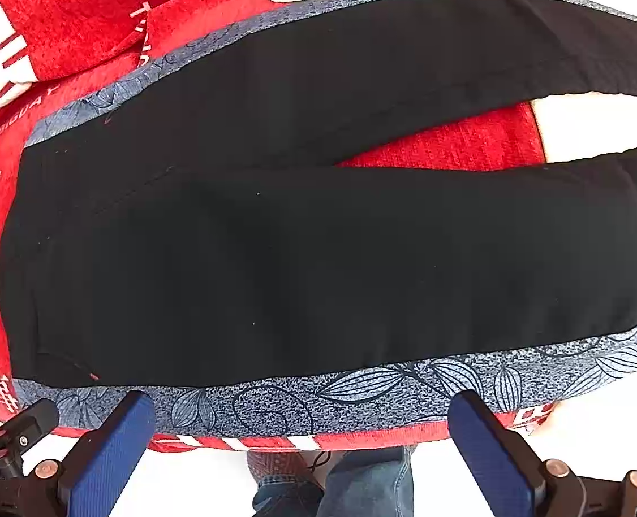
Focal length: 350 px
Given the spot at [69, 473] and the spot at [158, 129], return the one farther from the camera. spot at [158, 129]
How far is the spot at [193, 412] from where the picture was taken, in centimetres? 20.9
The spot at [451, 251] vs the spot at [218, 356], which is nearer the lens? spot at [451, 251]
If I'm looking through this camera, how far away is the spot at [128, 335], in centimetres? 21.5
